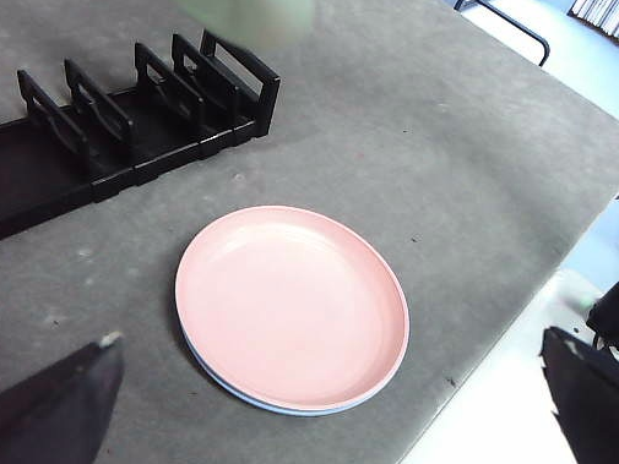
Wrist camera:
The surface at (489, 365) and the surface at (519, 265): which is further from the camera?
the surface at (519, 265)
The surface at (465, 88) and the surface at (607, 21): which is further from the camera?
the surface at (607, 21)
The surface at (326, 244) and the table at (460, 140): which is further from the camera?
the table at (460, 140)
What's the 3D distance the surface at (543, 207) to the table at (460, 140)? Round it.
6 inches
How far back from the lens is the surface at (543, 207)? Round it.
27 inches
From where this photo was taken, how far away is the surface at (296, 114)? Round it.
27 inches
